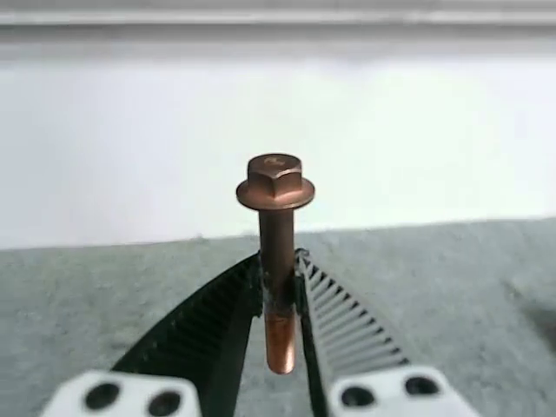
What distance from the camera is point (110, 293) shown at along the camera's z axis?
0.380m

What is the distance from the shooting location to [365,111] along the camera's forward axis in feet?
1.461

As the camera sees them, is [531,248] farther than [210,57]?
Yes

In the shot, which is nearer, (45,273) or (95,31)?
(95,31)

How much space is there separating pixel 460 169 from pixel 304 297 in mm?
447

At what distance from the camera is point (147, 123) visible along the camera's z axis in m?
0.418

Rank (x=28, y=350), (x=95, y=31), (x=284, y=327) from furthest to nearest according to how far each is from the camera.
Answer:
(x=95, y=31)
(x=28, y=350)
(x=284, y=327)

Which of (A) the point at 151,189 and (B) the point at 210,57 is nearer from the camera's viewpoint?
(B) the point at 210,57

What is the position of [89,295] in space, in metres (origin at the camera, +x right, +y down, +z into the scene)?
(-0.178, 0.082, 0.376)

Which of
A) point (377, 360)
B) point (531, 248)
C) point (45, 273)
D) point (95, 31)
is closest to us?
point (377, 360)

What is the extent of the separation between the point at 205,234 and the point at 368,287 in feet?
0.671

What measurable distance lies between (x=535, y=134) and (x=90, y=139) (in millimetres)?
524

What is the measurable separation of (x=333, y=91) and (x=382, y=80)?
0.187 ft

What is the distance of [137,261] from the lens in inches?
17.03

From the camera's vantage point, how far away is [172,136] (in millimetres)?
426

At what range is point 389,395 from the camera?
7.2 cm

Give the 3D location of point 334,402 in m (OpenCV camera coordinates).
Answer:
(0.010, 0.035, 0.071)

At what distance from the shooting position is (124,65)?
1.291 ft

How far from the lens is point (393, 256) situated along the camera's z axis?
1.425 ft

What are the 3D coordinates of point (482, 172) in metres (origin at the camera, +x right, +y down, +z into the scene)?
(0.261, -0.047, 0.498)

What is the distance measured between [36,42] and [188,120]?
6.14 inches

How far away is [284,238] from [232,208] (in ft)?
1.162

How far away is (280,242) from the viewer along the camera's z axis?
4.65 inches
